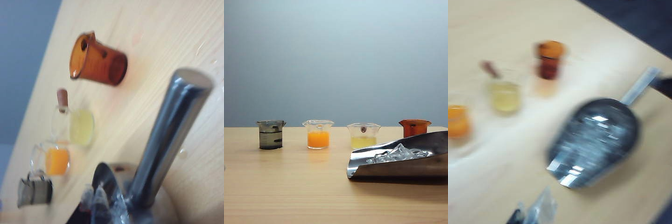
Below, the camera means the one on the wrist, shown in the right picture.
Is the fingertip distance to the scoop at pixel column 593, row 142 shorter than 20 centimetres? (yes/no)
no

